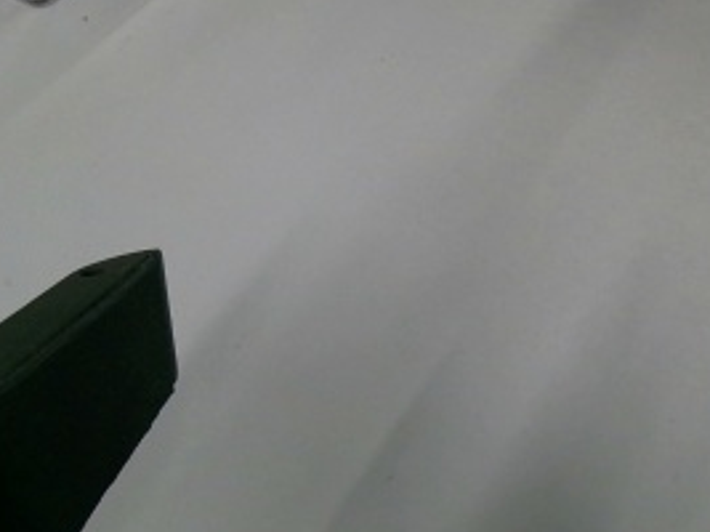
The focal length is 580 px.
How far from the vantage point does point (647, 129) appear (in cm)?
17.2

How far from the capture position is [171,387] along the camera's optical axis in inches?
3.60

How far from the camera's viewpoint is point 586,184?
166mm

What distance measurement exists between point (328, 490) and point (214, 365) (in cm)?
4.7

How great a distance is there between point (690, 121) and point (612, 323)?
0.246 feet

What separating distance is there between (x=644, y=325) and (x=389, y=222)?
77mm

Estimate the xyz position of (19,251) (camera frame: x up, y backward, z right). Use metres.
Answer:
(0.005, -0.192, -0.105)

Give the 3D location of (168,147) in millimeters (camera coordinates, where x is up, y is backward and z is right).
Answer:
(40, -202, -63)

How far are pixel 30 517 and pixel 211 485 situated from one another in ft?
0.277

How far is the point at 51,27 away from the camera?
0.246 m

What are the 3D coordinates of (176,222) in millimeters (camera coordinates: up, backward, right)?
(14, -186, -55)

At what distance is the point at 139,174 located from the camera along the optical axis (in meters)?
0.199

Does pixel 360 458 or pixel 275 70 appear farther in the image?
pixel 275 70

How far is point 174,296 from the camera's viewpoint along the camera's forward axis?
6.84 inches

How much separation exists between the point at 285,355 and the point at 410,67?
4.32 inches

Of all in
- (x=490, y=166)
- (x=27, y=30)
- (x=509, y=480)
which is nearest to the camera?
(x=509, y=480)

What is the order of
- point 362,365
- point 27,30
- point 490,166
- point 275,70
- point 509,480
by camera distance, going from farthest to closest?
point 27,30 → point 275,70 → point 490,166 → point 362,365 → point 509,480

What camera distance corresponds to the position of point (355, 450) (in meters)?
0.143

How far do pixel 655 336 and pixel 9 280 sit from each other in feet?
0.619

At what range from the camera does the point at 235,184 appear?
0.190m

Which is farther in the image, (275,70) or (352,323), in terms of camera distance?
(275,70)

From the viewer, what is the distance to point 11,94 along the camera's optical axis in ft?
0.753
